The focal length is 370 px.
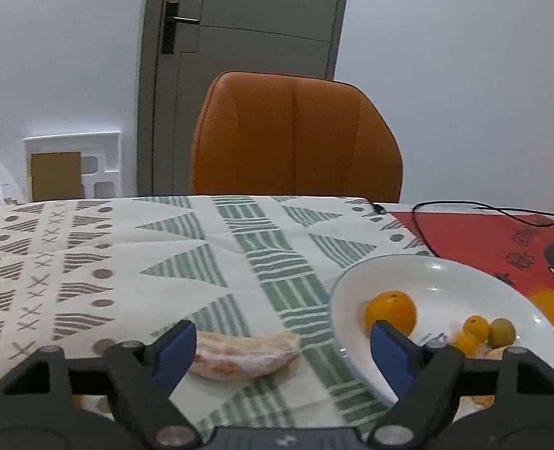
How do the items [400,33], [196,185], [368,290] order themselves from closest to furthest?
[368,290], [196,185], [400,33]

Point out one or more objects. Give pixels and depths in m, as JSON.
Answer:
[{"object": "peeled citrus segment", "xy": [245, 355], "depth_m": 0.231}, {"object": "tablecloth", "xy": [39, 265], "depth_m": 0.308}]

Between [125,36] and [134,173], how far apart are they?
630mm

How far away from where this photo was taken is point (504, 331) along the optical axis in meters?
0.264

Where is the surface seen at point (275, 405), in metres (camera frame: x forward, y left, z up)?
(0.217, 0.001, -0.114)

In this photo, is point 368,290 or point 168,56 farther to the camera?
point 168,56

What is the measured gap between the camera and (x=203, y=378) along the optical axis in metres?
0.230

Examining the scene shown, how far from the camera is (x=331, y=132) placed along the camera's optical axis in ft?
2.645

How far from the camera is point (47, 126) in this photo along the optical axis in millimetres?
1389

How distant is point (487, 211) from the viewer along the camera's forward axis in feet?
2.076

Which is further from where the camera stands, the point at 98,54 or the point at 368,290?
the point at 98,54

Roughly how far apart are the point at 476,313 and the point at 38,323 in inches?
14.76

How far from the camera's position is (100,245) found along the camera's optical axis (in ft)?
1.157

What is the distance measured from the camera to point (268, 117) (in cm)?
74.4

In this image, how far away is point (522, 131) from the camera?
30.28 inches

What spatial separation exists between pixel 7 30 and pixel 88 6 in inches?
15.42

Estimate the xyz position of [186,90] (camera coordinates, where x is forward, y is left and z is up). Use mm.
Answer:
(1533, 397, 592)

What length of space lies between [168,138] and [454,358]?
1660 millimetres
